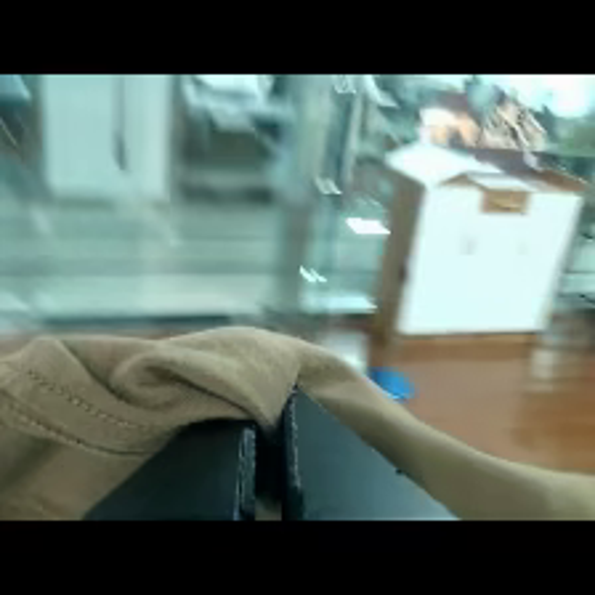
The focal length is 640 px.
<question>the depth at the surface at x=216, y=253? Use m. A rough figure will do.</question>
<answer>2.3 m</answer>
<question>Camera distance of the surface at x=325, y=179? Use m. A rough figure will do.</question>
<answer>2.2 m</answer>
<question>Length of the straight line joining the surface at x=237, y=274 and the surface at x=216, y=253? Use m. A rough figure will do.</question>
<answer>0.1 m</answer>
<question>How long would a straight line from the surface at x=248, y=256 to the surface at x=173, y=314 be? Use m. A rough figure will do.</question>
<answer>0.3 m</answer>
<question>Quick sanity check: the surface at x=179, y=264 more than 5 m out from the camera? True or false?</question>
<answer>false</answer>
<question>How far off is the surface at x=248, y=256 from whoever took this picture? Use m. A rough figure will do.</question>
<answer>2.3 m</answer>
